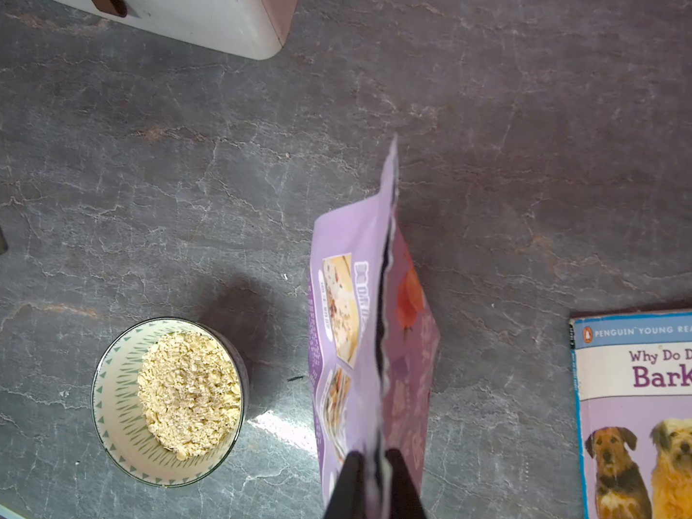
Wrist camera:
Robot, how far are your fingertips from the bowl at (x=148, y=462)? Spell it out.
Ten inches.

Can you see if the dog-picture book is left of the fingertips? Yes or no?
No.

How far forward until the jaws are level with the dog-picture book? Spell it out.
Six inches.

